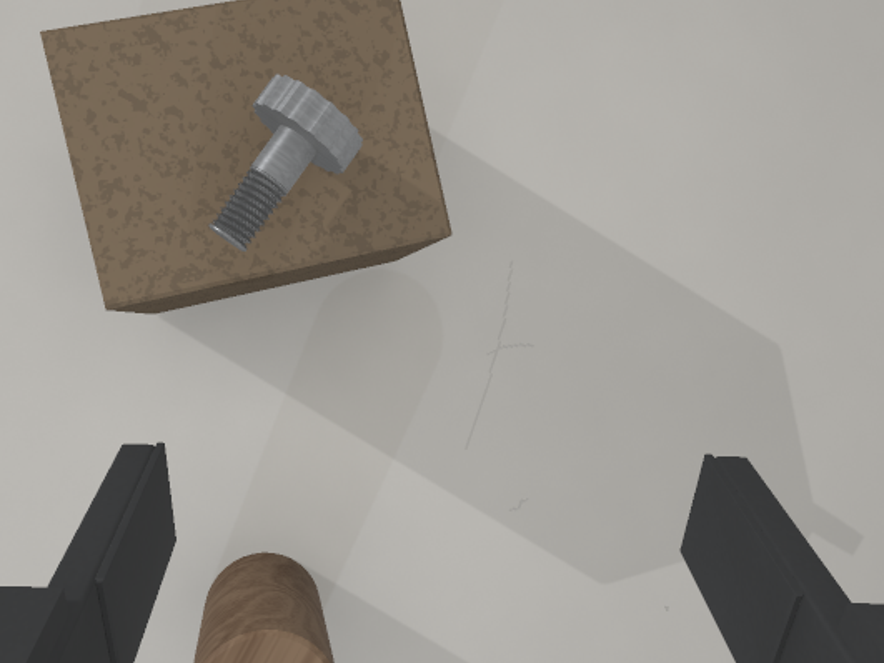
- Measure how far the cylinder is from the gripper's fingertips.
- Around 5.7cm.
- Is the box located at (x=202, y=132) less than 14cm from the gripper's fingertips? Answer yes or no.
- Yes.
- How far would the fingers have to move in a straight line to touch the bolt?
- Around 6.2cm.
